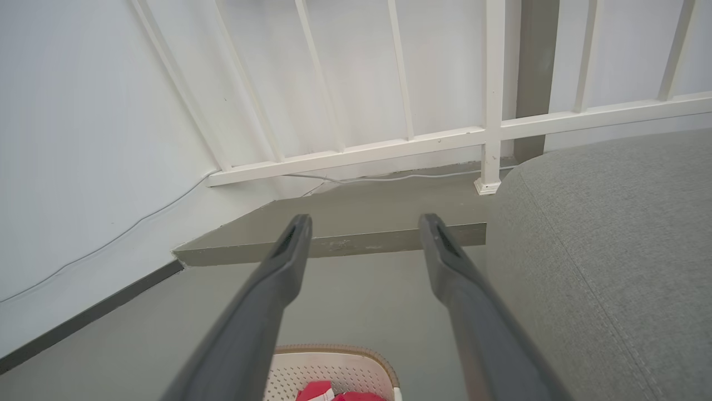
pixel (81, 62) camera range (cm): 59.0
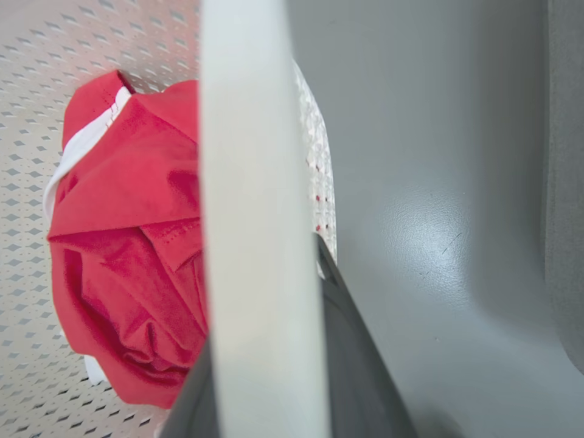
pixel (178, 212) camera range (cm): 11.2
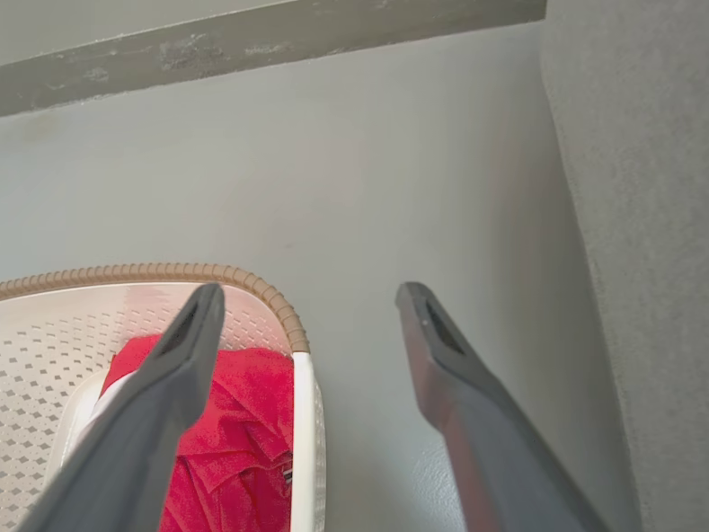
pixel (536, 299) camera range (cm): 35.5
